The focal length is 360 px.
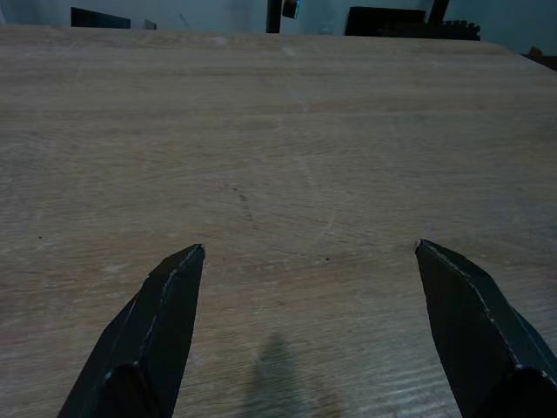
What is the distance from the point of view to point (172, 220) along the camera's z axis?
200 millimetres

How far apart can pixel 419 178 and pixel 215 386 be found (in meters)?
0.20

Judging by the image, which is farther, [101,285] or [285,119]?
[285,119]

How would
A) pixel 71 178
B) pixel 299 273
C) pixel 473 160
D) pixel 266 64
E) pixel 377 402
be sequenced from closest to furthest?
pixel 377 402, pixel 299 273, pixel 71 178, pixel 473 160, pixel 266 64

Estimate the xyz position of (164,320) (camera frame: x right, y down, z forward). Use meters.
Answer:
(-0.026, 0.024, 0.076)

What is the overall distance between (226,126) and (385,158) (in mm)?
129

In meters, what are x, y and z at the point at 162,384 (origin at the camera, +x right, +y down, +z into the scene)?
(-0.025, 0.037, 0.072)

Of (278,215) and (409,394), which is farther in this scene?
(278,215)

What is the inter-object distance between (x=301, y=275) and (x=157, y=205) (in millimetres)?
96

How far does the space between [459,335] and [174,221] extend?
15.7 cm

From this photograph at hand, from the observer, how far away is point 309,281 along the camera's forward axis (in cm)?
17.5

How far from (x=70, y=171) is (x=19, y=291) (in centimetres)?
9.4

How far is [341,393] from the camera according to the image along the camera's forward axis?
135 millimetres

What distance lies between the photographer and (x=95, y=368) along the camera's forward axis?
0.06 m

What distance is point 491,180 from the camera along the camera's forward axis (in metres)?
0.26

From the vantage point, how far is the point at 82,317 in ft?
0.49

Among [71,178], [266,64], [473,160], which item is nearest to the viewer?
[71,178]

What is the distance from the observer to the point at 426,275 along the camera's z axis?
10.2 cm

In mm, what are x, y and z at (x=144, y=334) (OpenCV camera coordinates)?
(-27, 25, 68)

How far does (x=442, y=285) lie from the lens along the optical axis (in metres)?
0.09

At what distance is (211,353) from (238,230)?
2.87 inches

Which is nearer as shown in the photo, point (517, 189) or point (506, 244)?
point (506, 244)

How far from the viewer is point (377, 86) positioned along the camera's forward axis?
1.279 feet
